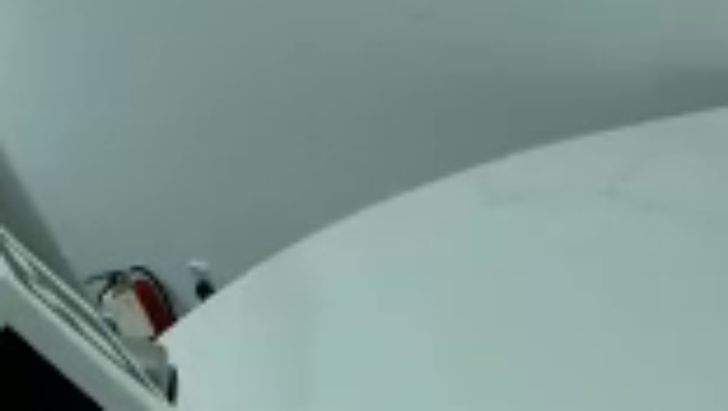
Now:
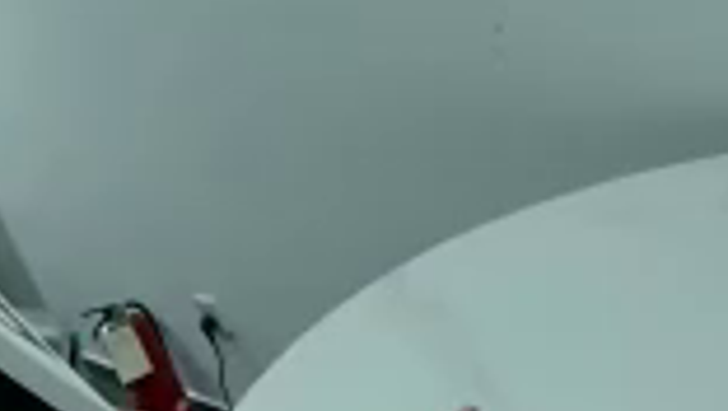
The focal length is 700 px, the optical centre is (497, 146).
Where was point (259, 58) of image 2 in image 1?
[214, 26]
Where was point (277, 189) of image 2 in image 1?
[247, 157]
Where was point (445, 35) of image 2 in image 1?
out of view
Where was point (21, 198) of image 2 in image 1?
[41, 167]
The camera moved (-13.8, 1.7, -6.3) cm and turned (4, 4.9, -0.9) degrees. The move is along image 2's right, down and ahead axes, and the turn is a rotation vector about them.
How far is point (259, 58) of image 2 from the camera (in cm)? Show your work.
Same point in image 1: (214, 26)
Lens distortion: too large to triangulate
Depth by eye ≈ 101.4 cm
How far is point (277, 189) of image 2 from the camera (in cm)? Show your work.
Same point in image 1: (247, 157)
Lens distortion: too large to triangulate
Depth by eye ≈ 112.2 cm
